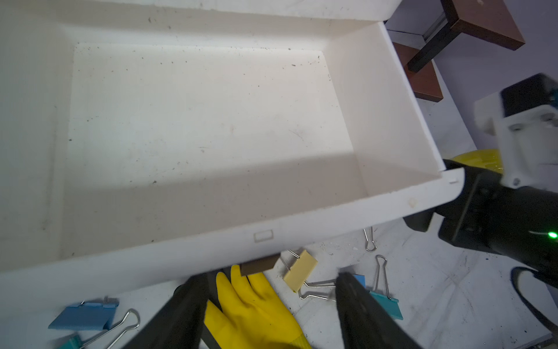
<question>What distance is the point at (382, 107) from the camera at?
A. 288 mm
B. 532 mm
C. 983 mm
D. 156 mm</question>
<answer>D. 156 mm</answer>
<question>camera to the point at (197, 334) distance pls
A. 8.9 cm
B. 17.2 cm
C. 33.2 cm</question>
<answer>A. 8.9 cm</answer>
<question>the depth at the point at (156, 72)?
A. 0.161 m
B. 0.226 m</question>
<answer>A. 0.161 m</answer>
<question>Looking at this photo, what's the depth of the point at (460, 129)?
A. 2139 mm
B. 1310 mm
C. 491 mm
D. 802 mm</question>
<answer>C. 491 mm</answer>
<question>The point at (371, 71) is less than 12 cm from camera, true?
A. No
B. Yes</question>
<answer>A. No</answer>
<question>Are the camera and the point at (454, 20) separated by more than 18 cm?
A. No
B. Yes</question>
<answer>B. Yes</answer>
